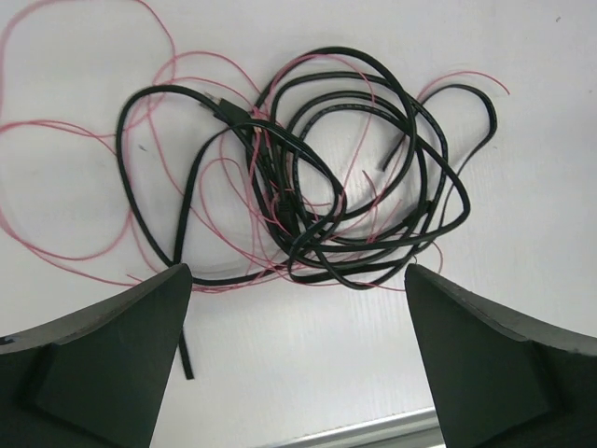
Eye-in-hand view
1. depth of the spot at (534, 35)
31 centimetres
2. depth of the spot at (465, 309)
10 centimetres
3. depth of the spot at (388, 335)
32 centimetres
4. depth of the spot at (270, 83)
28 centimetres
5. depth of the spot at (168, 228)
29 centimetres
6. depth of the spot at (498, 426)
8 centimetres
